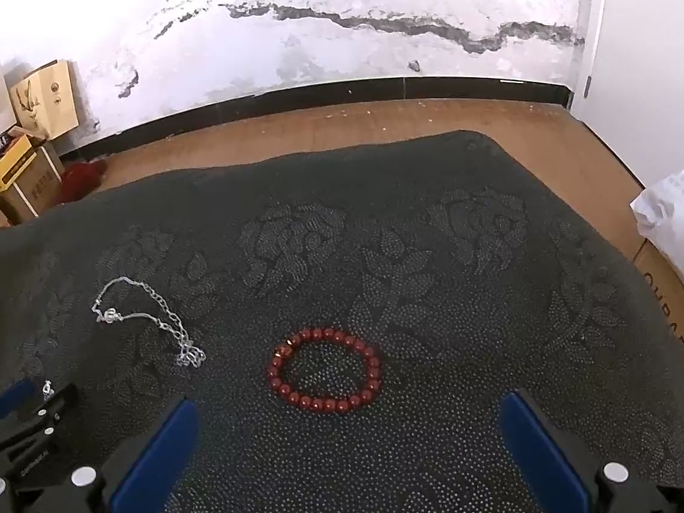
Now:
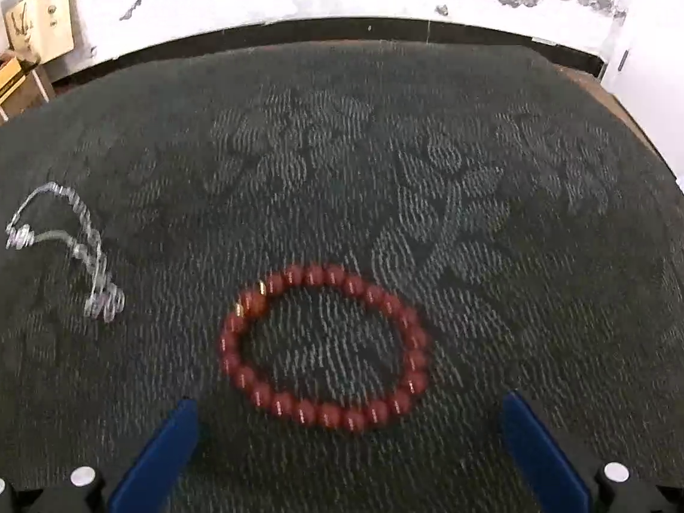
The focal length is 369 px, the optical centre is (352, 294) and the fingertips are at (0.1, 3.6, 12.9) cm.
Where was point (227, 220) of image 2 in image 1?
[262, 303]
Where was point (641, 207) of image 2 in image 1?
[540, 256]
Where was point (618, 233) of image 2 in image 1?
[515, 280]
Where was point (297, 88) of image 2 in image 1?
[294, 204]
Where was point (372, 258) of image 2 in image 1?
[348, 320]
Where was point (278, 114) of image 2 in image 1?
[284, 226]
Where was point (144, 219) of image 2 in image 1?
[208, 304]
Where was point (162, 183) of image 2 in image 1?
[214, 279]
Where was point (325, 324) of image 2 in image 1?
[325, 359]
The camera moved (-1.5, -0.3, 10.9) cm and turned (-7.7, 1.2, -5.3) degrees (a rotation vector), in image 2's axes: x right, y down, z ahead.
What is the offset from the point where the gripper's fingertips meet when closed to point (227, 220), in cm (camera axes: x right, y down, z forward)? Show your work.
Same point in image 1: (262, 303)
Lens distortion: too large to triangulate
Depth by eye ≈ 15.1 cm
Right of the camera ≈ -5.4 cm
Down from the camera ≈ -3.2 cm
From the fingertips = (right, down, depth) − fingertips = (-5.4, -3.2, 15.1) − (0.1, 3.6, 12.9) = (-5.5, -6.8, 2.2) cm
Between the fingers? no
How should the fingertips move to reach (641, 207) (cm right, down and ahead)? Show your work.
Same point in image 1: (540, 256)
Lens distortion: too large to triangulate
Depth by eye ≈ 16.1 cm
Right of the camera ≈ 16.9 cm
Down from the camera ≈ -5.1 cm
From the fingertips = (right, down, depth) − fingertips = (16.9, -5.1, 16.1) − (0.1, 3.6, 12.9) = (16.8, -8.7, 3.2) cm
Between the fingers? no
